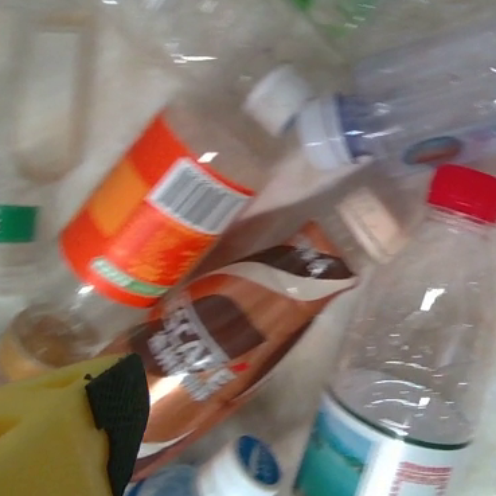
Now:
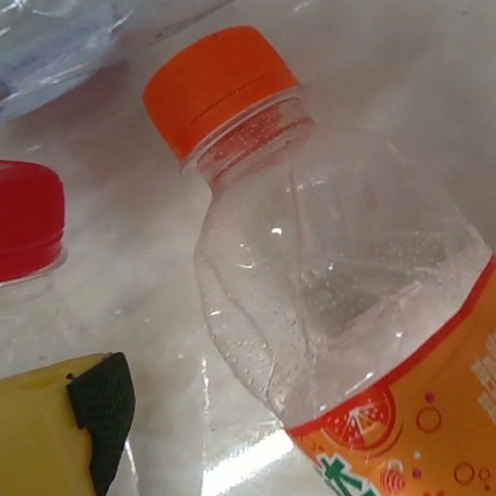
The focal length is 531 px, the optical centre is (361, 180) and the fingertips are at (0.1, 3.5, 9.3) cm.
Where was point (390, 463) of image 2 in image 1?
out of view
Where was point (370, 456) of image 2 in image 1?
out of view
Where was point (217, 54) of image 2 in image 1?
out of view
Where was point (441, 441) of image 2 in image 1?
out of view
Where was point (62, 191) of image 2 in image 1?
out of view
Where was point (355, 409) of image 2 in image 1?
out of view
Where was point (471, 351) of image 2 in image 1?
out of view
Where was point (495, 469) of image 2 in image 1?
out of view
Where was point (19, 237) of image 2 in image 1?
[486, 207]
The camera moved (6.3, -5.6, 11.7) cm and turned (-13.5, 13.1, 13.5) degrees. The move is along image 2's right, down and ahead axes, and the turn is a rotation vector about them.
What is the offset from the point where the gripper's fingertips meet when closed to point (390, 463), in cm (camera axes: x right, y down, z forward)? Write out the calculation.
Match in image 1: out of view, so can't triangulate
Depth ≈ 8.8 cm
Right of the camera = (x - centre x) × depth / focal length = (390 - 361) × 8.8 / 531 = 0.5 cm
Down from the camera = (y - centre y) × depth / focal length = (463 - 180) × 8.8 / 531 = 4.7 cm
Offset = (right, down, depth) - fingertips = (0.5, 4.7, 8.8) - (0.1, 3.5, 9.3) = (0.4, 1.2, -0.5) cm
Between the fingers? yes
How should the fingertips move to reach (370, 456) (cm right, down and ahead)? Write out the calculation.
Match in image 1: out of view, so can't triangulate
Depth ≈ 8.9 cm
Right of the camera = (x - centre x) × depth / focal length = (370 - 361) × 8.9 / 531 = 0.2 cm
Down from the camera = (y - centre y) × depth / focal length = (456 - 180) × 8.9 / 531 = 4.6 cm
Offset = (right, down, depth) - fingertips = (0.2, 4.6, 8.9) - (0.1, 3.5, 9.3) = (0.1, 1.1, -0.4) cm
Between the fingers? yes
